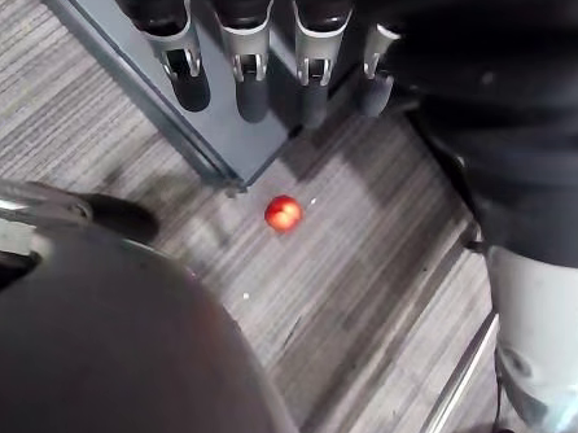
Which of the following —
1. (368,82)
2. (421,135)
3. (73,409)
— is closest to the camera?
(73,409)

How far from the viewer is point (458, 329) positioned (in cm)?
84.1

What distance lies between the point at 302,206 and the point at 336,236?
0.291 feet

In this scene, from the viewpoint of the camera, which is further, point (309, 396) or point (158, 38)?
point (309, 396)

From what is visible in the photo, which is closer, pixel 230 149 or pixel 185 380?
pixel 185 380

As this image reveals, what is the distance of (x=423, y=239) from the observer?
800mm

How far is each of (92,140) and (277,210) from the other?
11.59 inches

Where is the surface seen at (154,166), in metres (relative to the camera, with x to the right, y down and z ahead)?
(-0.207, -0.077, 0.611)

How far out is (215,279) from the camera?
25.80 inches

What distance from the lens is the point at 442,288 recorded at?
823 mm

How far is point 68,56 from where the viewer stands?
1.841 ft

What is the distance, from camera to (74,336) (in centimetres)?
10.5

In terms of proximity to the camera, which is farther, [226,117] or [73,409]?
[226,117]

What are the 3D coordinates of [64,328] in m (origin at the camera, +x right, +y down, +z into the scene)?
(-0.060, 0.030, 0.107)

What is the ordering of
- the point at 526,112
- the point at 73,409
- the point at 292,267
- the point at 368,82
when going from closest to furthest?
the point at 526,112 → the point at 73,409 → the point at 368,82 → the point at 292,267

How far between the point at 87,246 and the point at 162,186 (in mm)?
474

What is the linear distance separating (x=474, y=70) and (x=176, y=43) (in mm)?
93

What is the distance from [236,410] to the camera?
0.104 meters

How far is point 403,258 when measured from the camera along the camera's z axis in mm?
784

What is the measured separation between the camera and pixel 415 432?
814mm

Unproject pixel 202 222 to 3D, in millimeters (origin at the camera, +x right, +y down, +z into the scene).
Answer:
(-140, 9, 642)

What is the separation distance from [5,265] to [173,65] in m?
0.088

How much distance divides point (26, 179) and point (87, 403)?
1.876ft
